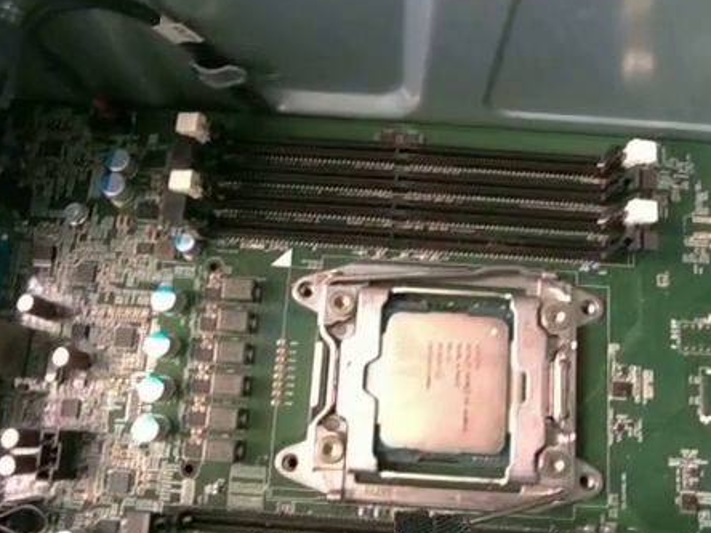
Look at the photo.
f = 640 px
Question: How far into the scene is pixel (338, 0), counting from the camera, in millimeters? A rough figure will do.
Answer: Around 175 mm.

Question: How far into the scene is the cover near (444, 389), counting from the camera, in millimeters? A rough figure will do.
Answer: Around 195 mm.

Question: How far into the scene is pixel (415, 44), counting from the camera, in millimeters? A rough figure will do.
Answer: Around 188 mm.

